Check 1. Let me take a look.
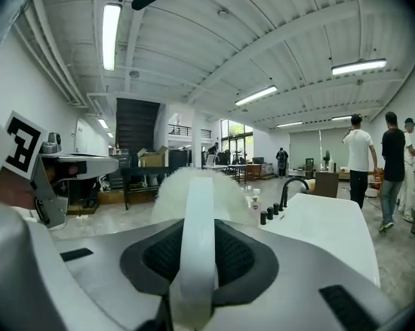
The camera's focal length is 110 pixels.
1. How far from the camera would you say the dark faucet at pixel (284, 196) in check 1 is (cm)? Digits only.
88
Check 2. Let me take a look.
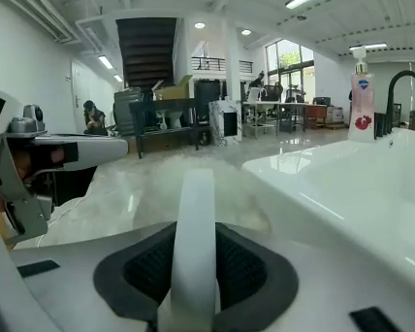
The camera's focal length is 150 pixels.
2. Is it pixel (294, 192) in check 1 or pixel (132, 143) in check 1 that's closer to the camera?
pixel (294, 192) in check 1
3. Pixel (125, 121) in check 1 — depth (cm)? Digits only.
312
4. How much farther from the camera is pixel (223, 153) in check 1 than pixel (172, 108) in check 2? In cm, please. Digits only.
263
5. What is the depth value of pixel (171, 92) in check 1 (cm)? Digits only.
278
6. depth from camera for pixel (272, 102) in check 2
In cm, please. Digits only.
291
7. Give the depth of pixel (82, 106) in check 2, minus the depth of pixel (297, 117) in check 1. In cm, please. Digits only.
-81
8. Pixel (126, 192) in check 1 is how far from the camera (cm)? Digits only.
202
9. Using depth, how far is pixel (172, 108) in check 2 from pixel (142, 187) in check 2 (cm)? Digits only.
132
